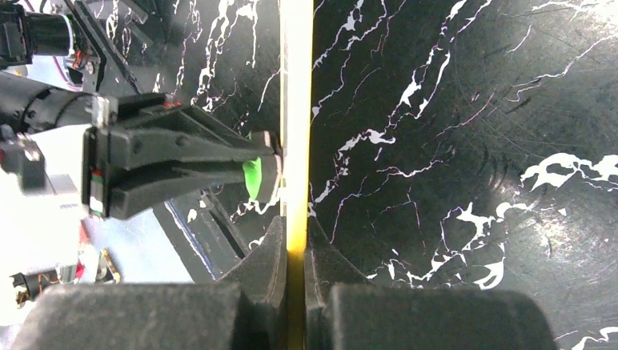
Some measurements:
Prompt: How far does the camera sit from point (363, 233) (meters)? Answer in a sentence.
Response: That's 0.275 m.

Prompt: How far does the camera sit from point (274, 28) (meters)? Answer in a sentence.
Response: That's 0.288 m.

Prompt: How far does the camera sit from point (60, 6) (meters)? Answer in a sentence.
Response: That's 0.559 m.

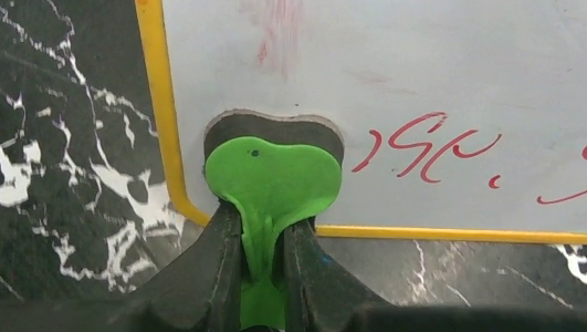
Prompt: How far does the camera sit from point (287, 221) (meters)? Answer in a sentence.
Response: That's 0.124 m.

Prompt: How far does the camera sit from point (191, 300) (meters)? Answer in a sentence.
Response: That's 0.077 m.

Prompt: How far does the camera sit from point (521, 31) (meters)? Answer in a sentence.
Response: That's 0.109 m.

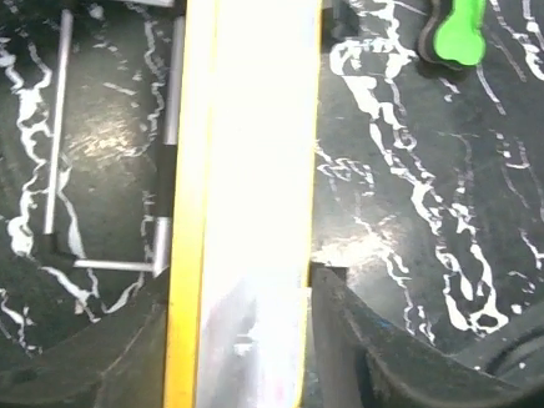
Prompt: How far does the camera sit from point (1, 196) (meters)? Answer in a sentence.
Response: That's 0.284 m.

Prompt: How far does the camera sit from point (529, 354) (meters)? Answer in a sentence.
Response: That's 0.379 m.

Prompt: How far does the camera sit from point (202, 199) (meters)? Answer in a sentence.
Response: That's 0.115 m.

